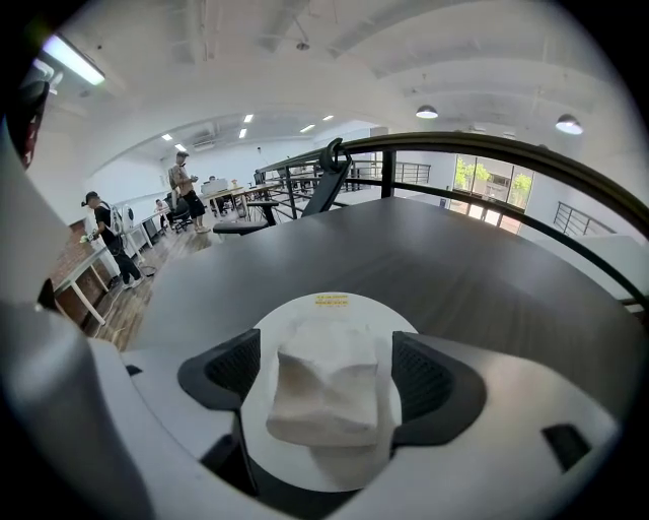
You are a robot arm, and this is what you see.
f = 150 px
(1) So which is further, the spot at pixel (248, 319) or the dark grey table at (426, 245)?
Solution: The dark grey table at (426, 245).
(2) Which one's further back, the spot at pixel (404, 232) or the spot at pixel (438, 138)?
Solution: The spot at pixel (438, 138).
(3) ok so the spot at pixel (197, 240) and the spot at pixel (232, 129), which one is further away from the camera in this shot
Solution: The spot at pixel (232, 129).
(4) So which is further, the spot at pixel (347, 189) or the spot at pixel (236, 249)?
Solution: The spot at pixel (347, 189).
